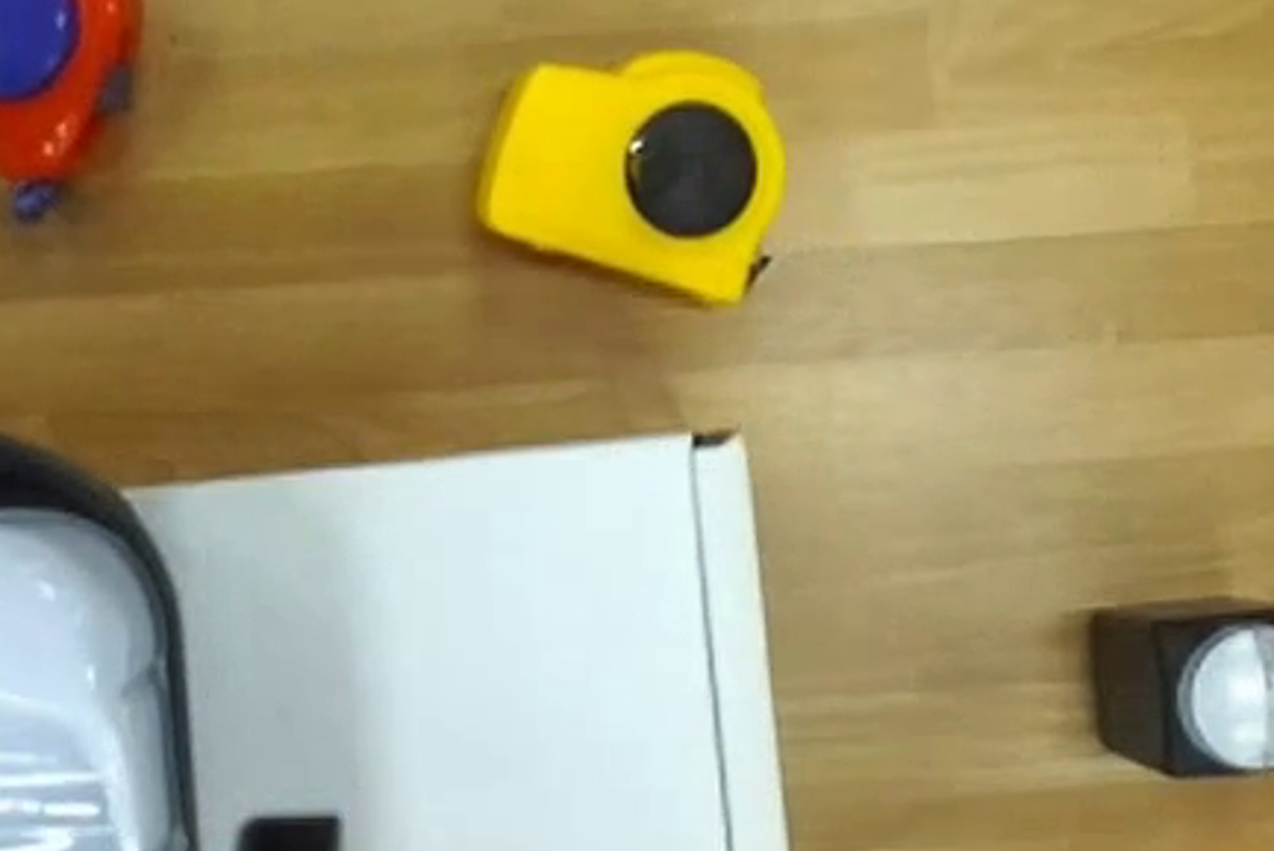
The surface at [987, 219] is 0.0 cm above the table.
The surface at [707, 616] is 9.9 cm above the table.
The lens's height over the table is 51.4 cm.
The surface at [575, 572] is 10.3 cm above the table.
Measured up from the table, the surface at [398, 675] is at 10.2 cm.
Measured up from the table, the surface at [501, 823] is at 9.9 cm.
